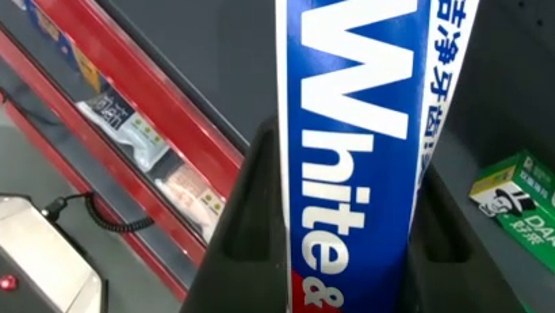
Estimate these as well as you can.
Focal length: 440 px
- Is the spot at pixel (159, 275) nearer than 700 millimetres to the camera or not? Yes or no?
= no
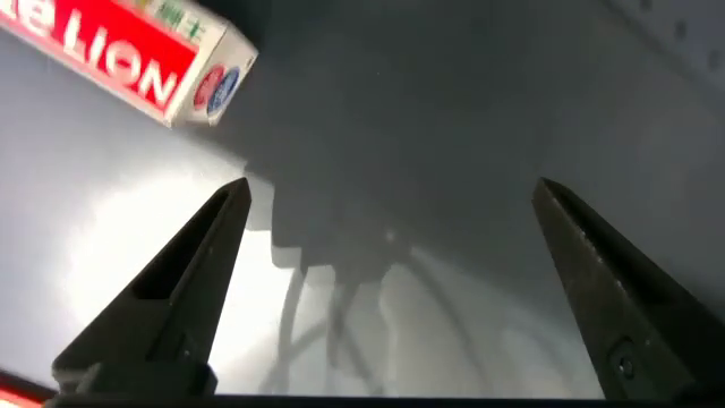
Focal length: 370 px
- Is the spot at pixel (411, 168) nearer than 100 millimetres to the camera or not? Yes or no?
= no
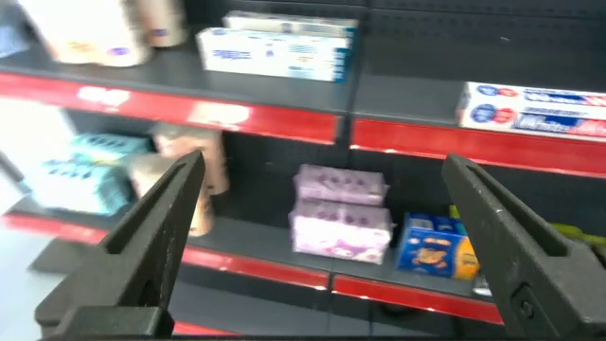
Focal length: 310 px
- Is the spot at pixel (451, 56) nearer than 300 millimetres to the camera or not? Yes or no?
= no
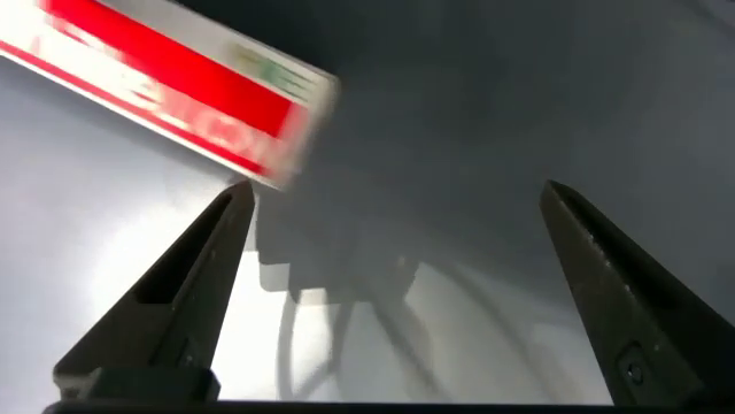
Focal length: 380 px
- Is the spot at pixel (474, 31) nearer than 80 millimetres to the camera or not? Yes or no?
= no
